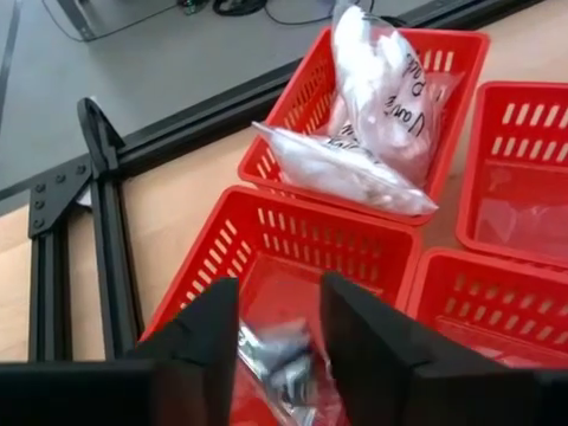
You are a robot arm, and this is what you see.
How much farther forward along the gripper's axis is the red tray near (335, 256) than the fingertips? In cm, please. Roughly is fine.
11 centimetres forward.
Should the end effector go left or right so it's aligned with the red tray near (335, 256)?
That's right.
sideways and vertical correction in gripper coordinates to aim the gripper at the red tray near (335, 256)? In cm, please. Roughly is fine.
The gripper should go 5 centimetres right and 5 centimetres down.
